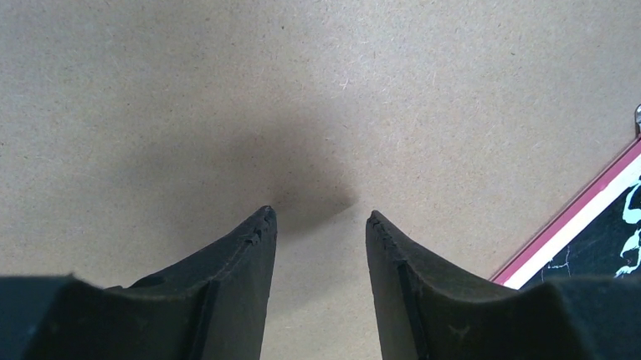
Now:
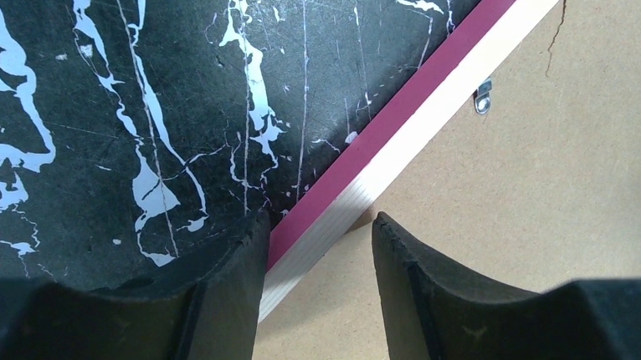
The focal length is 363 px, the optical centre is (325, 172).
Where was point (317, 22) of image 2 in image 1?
out of view
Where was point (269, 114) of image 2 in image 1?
out of view
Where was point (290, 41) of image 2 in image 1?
out of view
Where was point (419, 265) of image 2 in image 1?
on the gripper
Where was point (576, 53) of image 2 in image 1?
out of view
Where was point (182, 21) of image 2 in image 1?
out of view
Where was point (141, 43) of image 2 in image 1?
out of view
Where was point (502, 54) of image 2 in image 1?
out of view
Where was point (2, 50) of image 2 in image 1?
out of view
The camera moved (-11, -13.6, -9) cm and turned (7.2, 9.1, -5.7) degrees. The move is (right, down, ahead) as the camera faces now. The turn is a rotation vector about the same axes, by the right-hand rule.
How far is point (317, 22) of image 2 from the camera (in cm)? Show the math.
In image 1: out of view, so can't triangulate
Depth ~ 12.9 cm
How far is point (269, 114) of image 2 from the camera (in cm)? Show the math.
In image 1: out of view, so can't triangulate
Depth ~ 13.5 cm
